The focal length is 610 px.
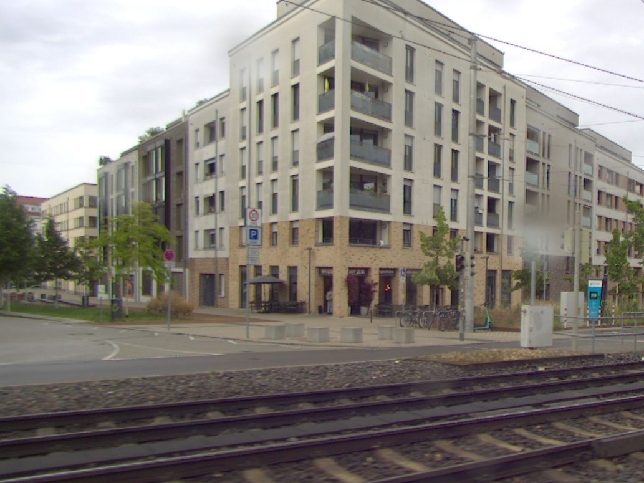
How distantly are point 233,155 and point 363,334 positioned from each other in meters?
32.0

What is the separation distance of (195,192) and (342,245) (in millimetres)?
24414

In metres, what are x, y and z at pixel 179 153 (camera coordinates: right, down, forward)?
(-13.34, -8.06, 62.78)

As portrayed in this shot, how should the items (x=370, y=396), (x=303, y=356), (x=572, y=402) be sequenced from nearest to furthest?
(x=572, y=402), (x=370, y=396), (x=303, y=356)

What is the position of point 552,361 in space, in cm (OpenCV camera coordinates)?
(495, 247, 1257)

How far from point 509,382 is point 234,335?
11.4 meters

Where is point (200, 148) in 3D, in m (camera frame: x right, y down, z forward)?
(-10.17, -7.60, 56.21)

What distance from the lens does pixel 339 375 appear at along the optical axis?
421 inches

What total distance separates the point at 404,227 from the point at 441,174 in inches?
219

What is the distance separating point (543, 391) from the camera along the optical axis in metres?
8.06

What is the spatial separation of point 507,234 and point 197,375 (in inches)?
1841

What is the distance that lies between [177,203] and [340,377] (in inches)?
2112

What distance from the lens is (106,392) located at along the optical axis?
9135 mm

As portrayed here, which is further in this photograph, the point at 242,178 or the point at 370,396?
the point at 242,178

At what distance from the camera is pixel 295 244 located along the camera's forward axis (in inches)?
1623

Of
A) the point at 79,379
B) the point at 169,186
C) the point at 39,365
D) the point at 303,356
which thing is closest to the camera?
the point at 79,379

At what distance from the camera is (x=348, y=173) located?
4073 cm

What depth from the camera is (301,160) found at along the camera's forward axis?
4075cm

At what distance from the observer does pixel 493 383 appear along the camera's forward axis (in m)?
10.3

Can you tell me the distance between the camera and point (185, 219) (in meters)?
59.4

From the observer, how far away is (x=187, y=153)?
59.0 metres

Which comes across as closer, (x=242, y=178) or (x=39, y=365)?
(x=39, y=365)

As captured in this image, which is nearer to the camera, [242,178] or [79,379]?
[79,379]
